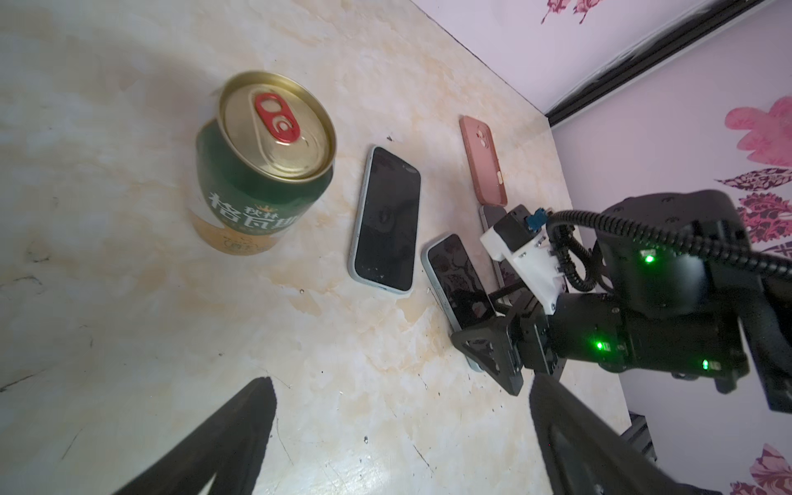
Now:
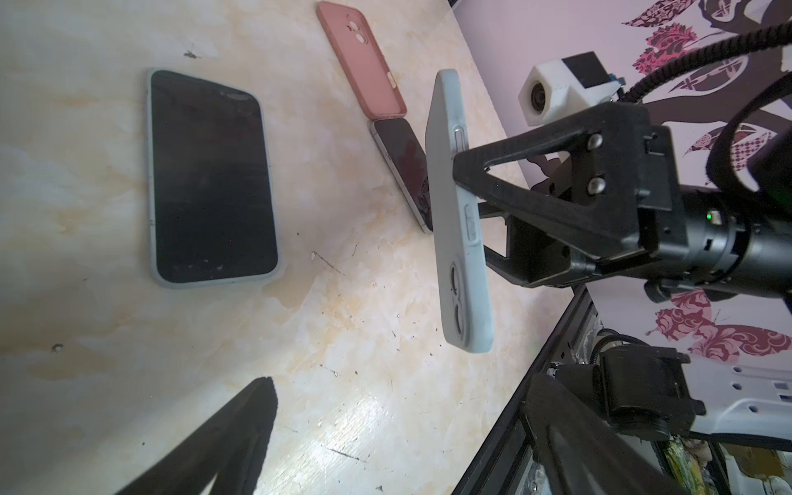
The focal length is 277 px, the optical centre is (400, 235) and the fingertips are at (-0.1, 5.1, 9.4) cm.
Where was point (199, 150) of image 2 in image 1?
[386, 198]
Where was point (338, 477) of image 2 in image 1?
[413, 470]
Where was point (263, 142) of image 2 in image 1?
[418, 202]
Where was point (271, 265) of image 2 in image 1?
[407, 287]
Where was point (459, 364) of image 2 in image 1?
[514, 432]
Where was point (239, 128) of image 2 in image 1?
[408, 190]
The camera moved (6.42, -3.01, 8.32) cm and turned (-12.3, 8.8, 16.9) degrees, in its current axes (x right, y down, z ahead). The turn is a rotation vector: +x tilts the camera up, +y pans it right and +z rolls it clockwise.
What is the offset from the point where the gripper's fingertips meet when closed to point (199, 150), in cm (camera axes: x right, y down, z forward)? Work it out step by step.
Match in image 1: (386, 198)
Lens distortion: small
With the camera's turn undone = (386, 198) rotated by (12.3, -8.8, -16.9) degrees = (321, 147)
Disparity in x = 321 - 199 = 122 px
Pixels from centre = 321 - 400 = -79 px
Depth = (focal length * move right - pixels from centre * move ahead) / disparity = (277 * 6.42 - (-79) * 8.32) / 122 = (1778.34 - (-657.28)) / 122 = 2435.62 / 122 = 20.0 cm
Right of the camera ≈ -14.6 cm
Down from the camera ≈ -5.7 cm
From the fingertips = (right, down, depth) - fingertips = (-14.6, -5.7, 20.0) - (-0.1, 5.1, 9.4) = (-14.5, -10.8, 10.6) cm
Between the fingers? no
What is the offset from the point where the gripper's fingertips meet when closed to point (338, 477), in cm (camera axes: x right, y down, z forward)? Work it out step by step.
Match in image 1: (413, 470)
Lens distortion: small
With the camera's turn undone = (413, 470) rotated by (12.3, -8.8, -16.9) degrees = (422, 375)
Disparity in y = 375 - 477 = -102 px
Pixels from centre = 375 - 235 = 140 px
Depth = (focal length * move down - pixels from centre * move ahead) / disparity = (277 * (-3.01) - 140 * 8.32) / (-102) = (-833.77 - 1164.8) / (-102) = -1998.57 / (-102) = 19.6 cm
Right of the camera ≈ -4.4 cm
Down from the camera ≈ 16.1 cm
From the fingertips = (right, down, depth) - fingertips = (-4.4, 16.1, 19.6) - (-0.1, 5.1, 9.4) = (-4.3, 11.0, 10.2) cm
Between the fingers? no
